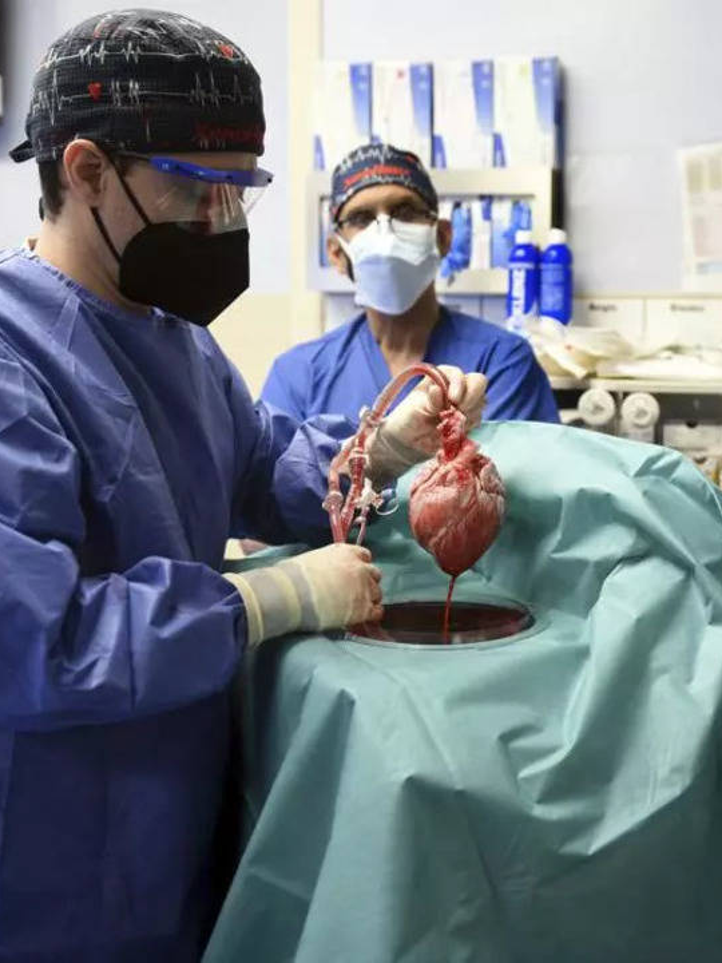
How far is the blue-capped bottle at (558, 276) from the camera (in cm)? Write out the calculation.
Edge pixels: (556, 228), (556, 321)
True size ≈ 22.7 cm
Apparent size = 321 - 228 = 93 px
Focal length ≈ 1220 px
Distance = focal length × true size / apparent size = 1220 × 22.7 / 93 = 297.8 cm
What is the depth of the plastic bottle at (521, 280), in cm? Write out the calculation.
Edge pixels: (519, 230), (519, 330)
True size ≈ 24.5 cm
Apparent size = 330 - 230 = 100 px
Distance = focal length × true size / apparent size = 1220 × 24.5 / 100 = 298.9 cm
